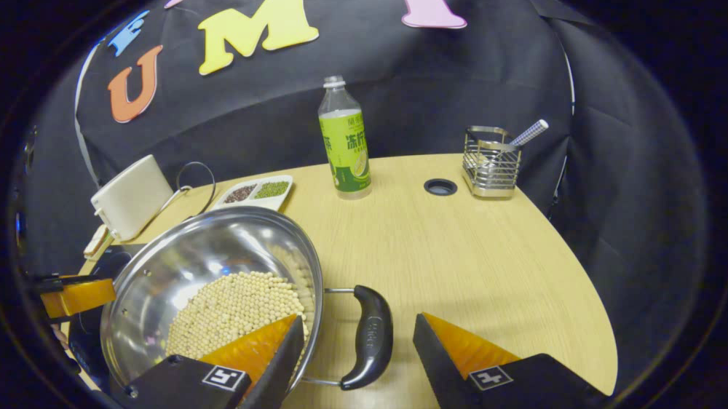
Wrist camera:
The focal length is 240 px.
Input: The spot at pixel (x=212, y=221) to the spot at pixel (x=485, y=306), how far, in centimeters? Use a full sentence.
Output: The segment joining the spot at pixel (x=212, y=221) and the spot at pixel (x=485, y=306) has a length of 31.9 centimeters.
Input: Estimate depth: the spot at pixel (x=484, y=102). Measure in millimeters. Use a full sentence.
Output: The camera sees the spot at pixel (x=484, y=102) at a depth of 521 millimeters.
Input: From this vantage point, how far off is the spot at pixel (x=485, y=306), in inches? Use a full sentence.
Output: The spot at pixel (x=485, y=306) appears at a camera distance of 7.0 inches.
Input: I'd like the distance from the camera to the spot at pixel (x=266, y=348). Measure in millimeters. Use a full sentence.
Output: Relative to the camera, the spot at pixel (x=266, y=348) sits at a depth of 88 millimeters.
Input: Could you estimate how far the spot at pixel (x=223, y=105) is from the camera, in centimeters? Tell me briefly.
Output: The spot at pixel (x=223, y=105) sits 52.4 centimeters from the camera.
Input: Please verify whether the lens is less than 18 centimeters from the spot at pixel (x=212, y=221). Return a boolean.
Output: False
